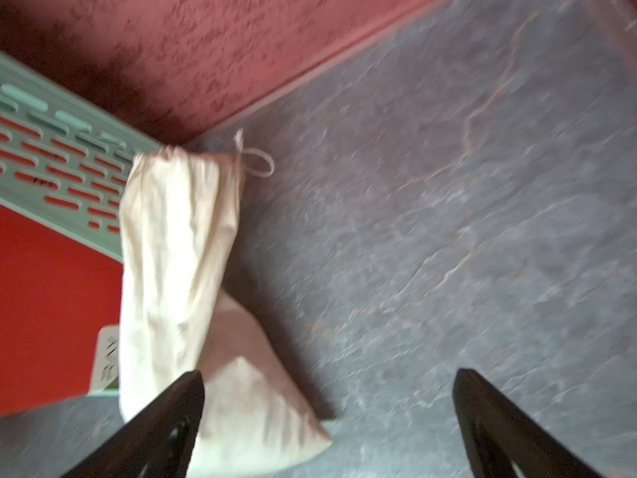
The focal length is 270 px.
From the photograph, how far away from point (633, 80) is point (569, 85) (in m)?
0.045

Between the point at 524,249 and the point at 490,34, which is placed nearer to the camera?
the point at 524,249

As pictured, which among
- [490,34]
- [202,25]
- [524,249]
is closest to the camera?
[524,249]

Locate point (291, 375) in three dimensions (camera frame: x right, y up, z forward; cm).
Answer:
(-3.0, -14.2, 30.2)

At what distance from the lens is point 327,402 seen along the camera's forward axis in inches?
11.14

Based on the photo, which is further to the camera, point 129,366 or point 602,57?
point 602,57

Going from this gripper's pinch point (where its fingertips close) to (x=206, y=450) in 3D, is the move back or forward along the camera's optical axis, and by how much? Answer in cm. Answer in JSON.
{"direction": "forward", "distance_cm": 11.2}

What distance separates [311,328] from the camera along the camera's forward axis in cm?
30.2

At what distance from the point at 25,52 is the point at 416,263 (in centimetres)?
46.3

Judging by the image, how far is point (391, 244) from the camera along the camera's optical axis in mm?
285

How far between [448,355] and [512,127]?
21.8 centimetres

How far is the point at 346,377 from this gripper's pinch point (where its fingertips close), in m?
0.204

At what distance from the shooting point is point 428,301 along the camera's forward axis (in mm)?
263

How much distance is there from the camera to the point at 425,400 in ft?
0.819

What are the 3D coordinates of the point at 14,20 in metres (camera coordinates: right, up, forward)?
(-0.296, 0.198, 0.263)

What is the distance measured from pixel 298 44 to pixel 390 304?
33.1cm

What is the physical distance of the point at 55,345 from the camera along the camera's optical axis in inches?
9.94

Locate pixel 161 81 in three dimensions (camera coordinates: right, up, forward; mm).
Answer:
(-207, 195, 355)

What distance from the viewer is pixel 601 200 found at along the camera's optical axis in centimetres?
22.6

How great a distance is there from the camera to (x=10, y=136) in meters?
0.207

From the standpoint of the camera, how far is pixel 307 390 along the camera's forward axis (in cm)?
29.3

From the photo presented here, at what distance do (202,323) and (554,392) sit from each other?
0.289 metres

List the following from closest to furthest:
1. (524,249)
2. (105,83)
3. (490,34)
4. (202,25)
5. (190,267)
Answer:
1. (190,267)
2. (524,249)
3. (490,34)
4. (202,25)
5. (105,83)

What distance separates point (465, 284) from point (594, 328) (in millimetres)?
98

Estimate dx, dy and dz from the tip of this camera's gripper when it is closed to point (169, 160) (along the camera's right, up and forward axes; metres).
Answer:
(-0.108, 0.101, 0.095)

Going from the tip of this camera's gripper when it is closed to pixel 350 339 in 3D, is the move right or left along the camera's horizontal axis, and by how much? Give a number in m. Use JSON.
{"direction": "right", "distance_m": 0.031}
